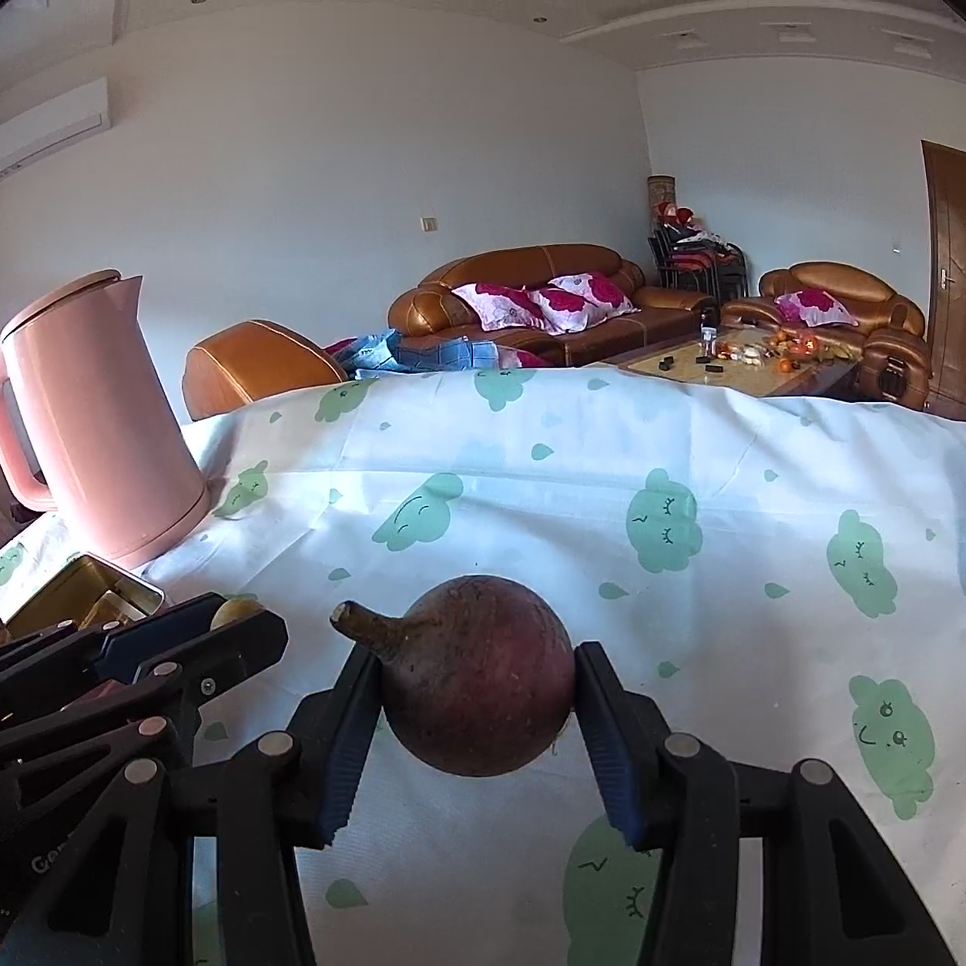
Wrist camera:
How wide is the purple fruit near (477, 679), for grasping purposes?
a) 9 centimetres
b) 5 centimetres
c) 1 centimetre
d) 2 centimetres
b)
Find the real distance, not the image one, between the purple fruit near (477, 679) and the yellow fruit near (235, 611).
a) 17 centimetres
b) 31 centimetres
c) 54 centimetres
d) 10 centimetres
d)
